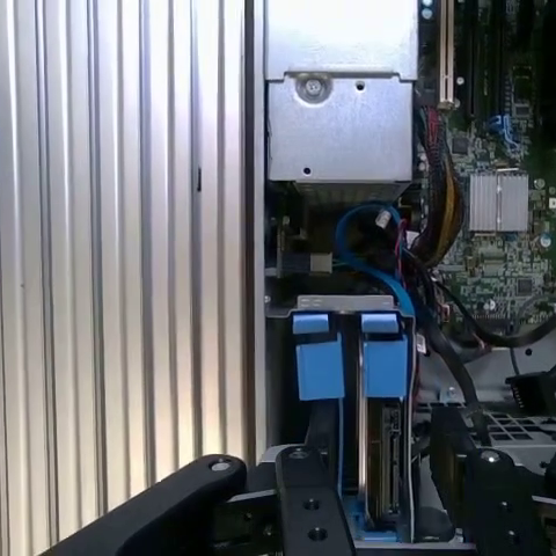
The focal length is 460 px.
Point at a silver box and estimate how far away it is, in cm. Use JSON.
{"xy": [344, 132], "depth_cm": 19.7}
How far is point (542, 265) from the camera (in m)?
0.347
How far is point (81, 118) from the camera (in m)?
0.355
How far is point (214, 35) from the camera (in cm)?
35.6
